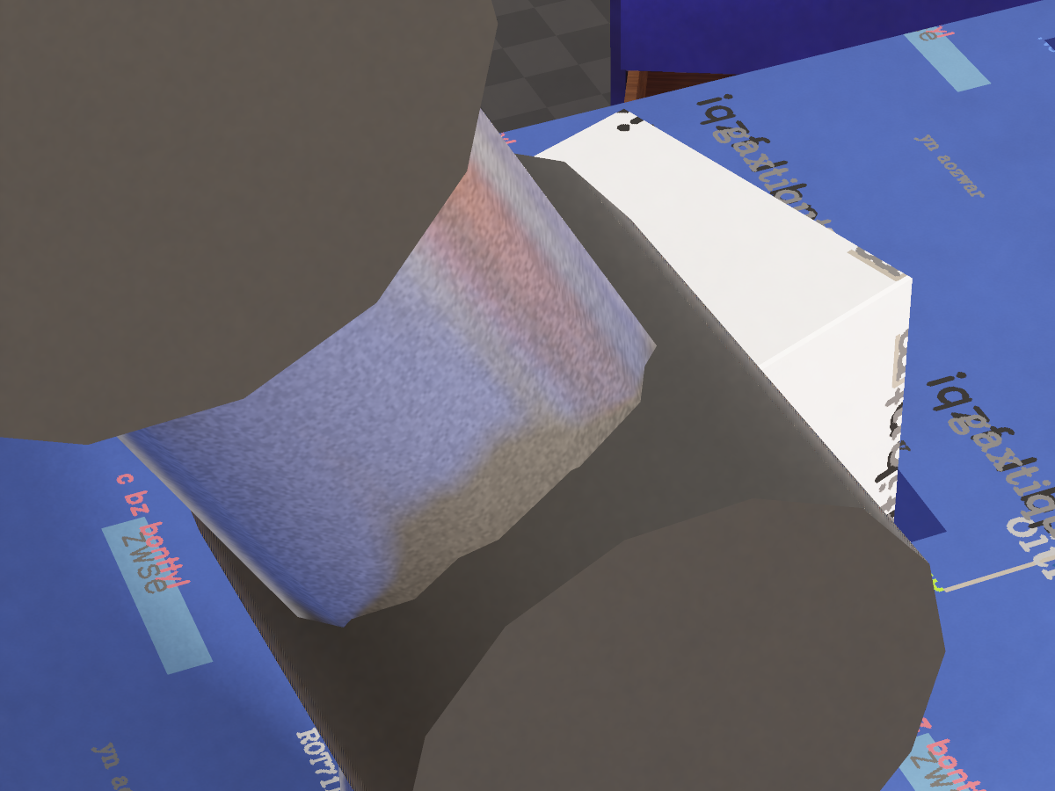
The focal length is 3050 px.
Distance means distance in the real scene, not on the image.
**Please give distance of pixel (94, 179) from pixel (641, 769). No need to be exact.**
Best guess: 168 millimeters.

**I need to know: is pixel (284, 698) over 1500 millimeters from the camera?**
No.

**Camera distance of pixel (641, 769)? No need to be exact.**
Estimated at 517 millimeters.

